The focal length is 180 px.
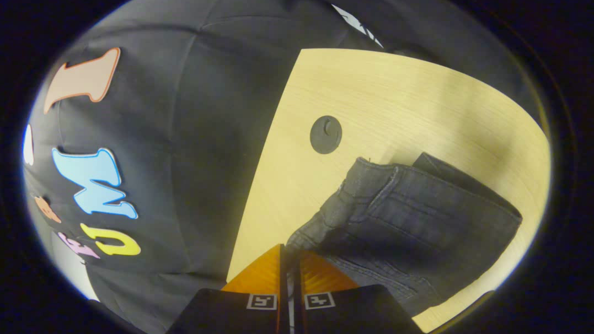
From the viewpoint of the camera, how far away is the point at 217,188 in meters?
0.510

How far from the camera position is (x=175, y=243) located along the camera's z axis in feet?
1.821

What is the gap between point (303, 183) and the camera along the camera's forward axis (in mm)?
280

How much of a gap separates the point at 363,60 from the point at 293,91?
0.160 meters

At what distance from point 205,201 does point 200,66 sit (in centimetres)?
46.1

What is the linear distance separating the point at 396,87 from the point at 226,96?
377mm

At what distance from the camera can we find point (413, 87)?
0.460 ft

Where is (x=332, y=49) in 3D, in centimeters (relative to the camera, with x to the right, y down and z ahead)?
(6.4, -22.5, 23.2)

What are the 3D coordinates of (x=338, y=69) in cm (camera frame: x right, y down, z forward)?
(6.5, -16.8, 22.5)

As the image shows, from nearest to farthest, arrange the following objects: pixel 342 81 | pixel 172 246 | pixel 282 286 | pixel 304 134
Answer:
1. pixel 282 286
2. pixel 342 81
3. pixel 304 134
4. pixel 172 246

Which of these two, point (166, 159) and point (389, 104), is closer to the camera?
point (389, 104)

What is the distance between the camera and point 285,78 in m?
0.432

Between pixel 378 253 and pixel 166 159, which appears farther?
pixel 166 159

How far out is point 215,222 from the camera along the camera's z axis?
59.2 centimetres

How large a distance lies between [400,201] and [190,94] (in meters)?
0.458

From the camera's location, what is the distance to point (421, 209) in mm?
130

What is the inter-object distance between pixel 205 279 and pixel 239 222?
2.552 ft

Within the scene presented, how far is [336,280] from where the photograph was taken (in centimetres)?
8.0

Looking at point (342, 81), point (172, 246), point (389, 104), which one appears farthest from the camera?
point (172, 246)

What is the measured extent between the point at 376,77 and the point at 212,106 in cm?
37.0

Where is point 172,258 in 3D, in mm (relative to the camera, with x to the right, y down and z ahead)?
(-621, 526, 609)

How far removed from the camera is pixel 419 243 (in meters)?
0.121

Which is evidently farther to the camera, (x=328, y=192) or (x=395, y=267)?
(x=328, y=192)
